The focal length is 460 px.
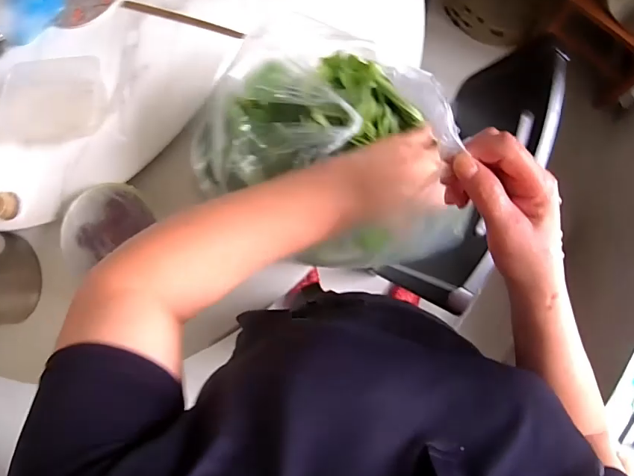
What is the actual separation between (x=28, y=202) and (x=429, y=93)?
0.594 metres

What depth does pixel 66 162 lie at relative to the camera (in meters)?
0.589

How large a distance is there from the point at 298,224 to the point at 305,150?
0.285 ft

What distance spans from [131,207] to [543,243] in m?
0.478

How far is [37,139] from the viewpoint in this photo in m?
0.583

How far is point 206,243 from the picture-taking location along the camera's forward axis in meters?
0.354

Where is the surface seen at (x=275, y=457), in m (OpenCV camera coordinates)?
(-0.016, 0.106, 0.205)

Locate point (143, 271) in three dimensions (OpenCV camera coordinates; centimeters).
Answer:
(-13.1, 2.6, 33.1)

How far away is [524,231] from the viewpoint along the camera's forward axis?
0.283 m

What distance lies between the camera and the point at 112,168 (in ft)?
1.937

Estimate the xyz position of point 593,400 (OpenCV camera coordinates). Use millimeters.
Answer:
(256, 144, 340)

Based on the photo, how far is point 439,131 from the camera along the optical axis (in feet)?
0.942

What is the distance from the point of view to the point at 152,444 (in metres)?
0.201

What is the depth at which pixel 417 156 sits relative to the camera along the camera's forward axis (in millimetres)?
409

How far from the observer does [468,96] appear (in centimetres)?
75.3
